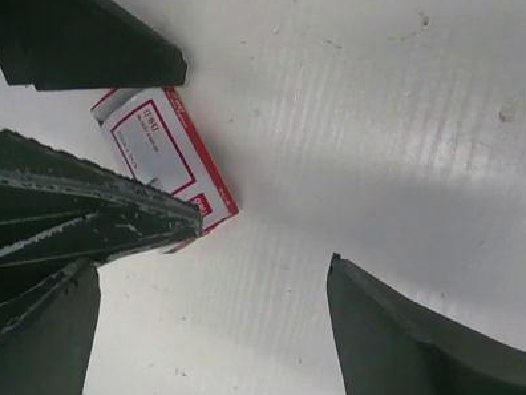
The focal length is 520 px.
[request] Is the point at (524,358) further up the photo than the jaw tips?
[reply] no
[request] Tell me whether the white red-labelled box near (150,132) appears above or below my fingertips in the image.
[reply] above
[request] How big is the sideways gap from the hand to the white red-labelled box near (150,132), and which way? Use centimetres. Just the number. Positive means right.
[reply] -2.9
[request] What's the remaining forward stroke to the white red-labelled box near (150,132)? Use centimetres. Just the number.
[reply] 9.0
